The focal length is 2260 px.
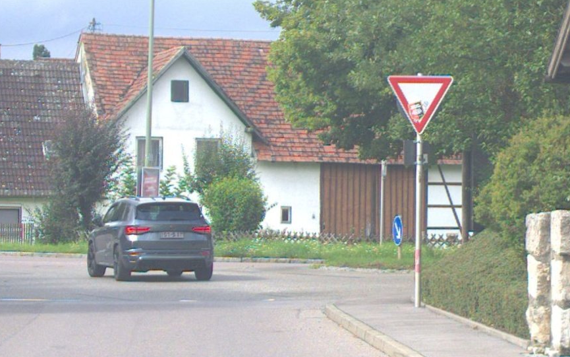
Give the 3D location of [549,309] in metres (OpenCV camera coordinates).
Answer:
(2.45, 1.20, 20.91)

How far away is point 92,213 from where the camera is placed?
228 feet

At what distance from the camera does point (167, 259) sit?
135ft

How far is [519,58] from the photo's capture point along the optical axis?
29.5 metres

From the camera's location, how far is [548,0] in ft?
96.5

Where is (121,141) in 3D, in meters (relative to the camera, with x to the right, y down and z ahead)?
(-4.93, -1.10, 68.32)

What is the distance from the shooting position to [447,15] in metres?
31.5

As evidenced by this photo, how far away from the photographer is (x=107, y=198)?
6961cm

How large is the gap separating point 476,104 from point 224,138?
4294cm

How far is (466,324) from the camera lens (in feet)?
82.6

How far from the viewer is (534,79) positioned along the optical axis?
29.5 m

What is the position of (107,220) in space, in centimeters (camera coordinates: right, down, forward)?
(-546, 128, 6942)

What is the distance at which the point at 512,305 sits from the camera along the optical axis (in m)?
23.8
